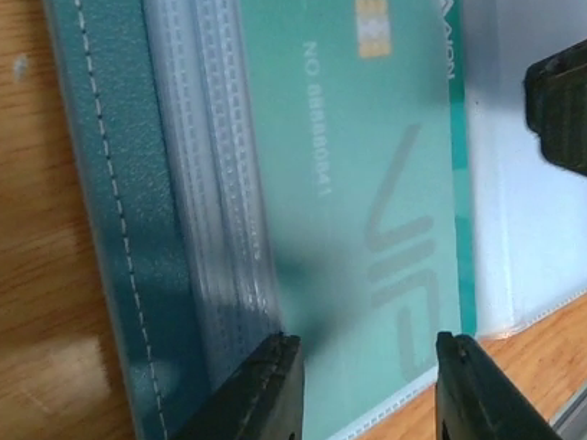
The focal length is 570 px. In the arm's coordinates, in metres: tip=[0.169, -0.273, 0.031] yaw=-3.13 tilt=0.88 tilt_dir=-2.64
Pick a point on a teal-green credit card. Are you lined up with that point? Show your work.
Teal-green credit card: pixel (344, 45)
Spot straight below the gripper: (321, 345)
Offset right in the image ≈ 0.004 m
Offset up in the image ≈ 0.055 m
Image right, in the arm's axes = (cos(yaw), sin(yaw)) = (cos(-3.13), sin(-3.13)) = (-1.000, -0.012)
Image up, in the arm's axes = (-sin(yaw), cos(yaw)) = (0.012, -1.000)
Move = offset right · image right + offset up · image up = 0.004 · (-1.000, -0.012) + 0.055 · (0.012, -1.000) = (-0.003, -0.055) m
Goal = tip + move = (0.169, -0.273) + (-0.003, -0.055) = (0.166, -0.328) m
Length of the move = √((-0.003)² + (-0.055)²) = 0.055 m
Lined up (within 0.02 m)? 0.055 ≥ 0.02, so no
